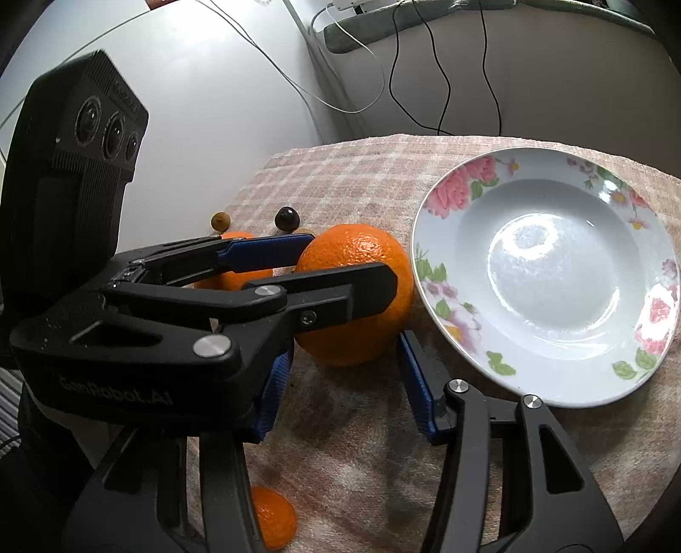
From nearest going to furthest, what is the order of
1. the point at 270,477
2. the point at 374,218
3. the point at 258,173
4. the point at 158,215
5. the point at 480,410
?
1. the point at 480,410
2. the point at 270,477
3. the point at 374,218
4. the point at 158,215
5. the point at 258,173

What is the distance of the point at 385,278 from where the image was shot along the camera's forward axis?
91mm

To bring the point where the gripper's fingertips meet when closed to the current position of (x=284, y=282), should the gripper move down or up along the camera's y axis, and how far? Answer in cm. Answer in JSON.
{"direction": "up", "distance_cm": 3.2}

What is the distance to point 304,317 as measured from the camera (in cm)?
7.1

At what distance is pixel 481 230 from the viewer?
0.15 meters

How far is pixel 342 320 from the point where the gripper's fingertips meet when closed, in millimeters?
56

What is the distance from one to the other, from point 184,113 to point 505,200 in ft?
1.43

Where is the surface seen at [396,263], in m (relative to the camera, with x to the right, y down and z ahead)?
(0.023, -0.002, 0.113)

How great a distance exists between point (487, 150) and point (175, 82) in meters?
0.45

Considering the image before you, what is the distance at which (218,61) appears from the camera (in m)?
0.31

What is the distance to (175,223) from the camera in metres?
0.34

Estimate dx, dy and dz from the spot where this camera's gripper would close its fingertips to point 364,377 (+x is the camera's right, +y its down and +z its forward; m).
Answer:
(0.011, 0.022, 0.003)

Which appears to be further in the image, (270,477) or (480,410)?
(270,477)

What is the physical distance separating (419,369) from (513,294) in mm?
80

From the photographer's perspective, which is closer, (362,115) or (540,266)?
(540,266)

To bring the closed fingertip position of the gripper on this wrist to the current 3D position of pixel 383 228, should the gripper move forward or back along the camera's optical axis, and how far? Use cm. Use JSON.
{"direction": "forward", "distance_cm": 7.4}

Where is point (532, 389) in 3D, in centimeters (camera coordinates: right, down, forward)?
(7.1, 4.5, 7.1)

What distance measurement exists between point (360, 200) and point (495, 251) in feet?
0.44

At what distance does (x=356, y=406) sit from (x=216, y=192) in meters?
0.39

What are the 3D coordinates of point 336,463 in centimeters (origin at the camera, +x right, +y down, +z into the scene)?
(-0.3, 9.9, 10.6)

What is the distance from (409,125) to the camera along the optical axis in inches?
20.19

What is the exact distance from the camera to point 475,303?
0.12 meters

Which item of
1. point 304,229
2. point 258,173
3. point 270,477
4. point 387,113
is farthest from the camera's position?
point 387,113

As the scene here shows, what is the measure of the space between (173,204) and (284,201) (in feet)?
0.62

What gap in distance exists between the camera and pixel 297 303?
0.236 ft

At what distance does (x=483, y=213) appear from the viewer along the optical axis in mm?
154
